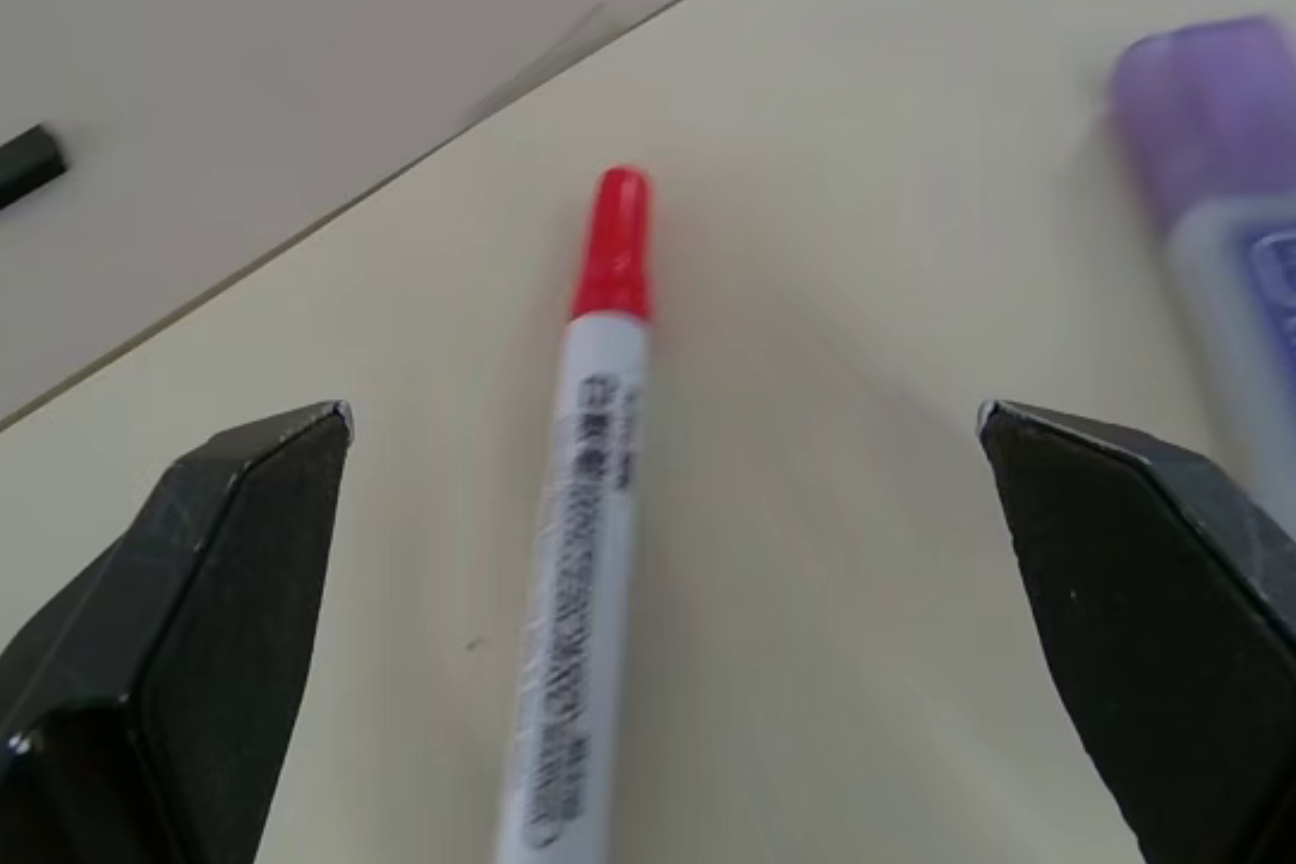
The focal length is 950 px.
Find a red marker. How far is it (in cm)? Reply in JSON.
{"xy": [556, 817], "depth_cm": 12.7}
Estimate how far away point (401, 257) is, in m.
0.186
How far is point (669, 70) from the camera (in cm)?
19.3
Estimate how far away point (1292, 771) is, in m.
0.060
